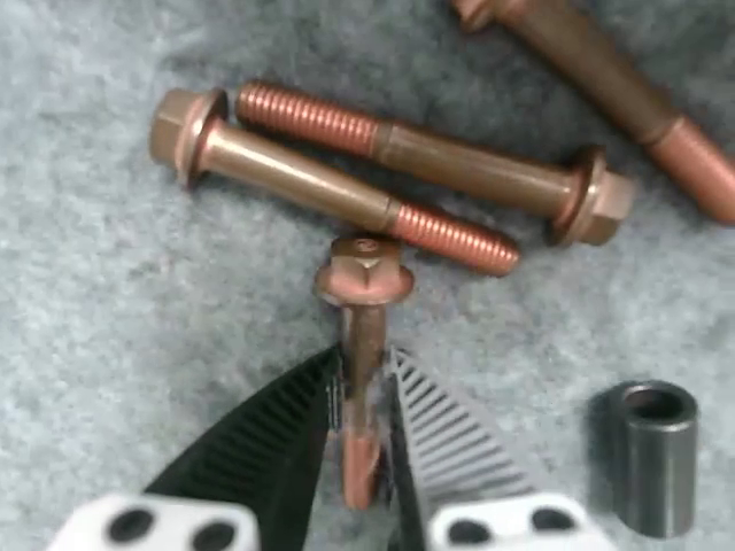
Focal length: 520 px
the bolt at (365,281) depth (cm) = 9.9
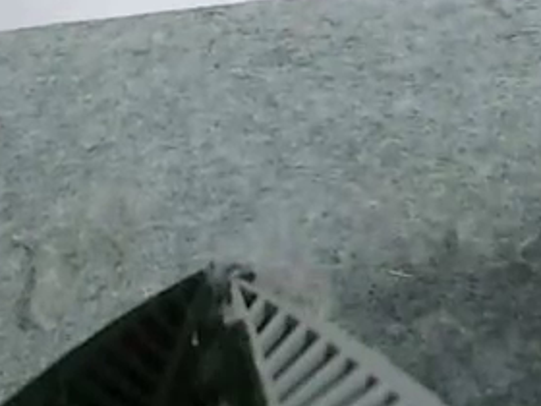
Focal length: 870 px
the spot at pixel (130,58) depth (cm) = 42.4
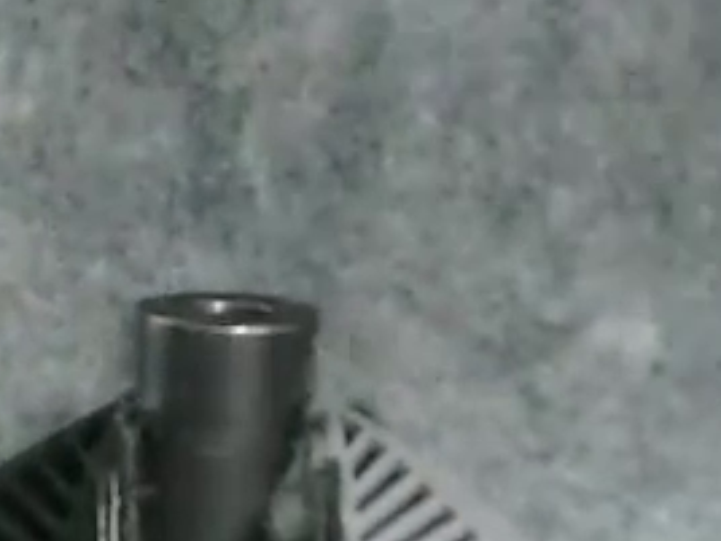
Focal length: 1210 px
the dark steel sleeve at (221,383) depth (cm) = 11.2
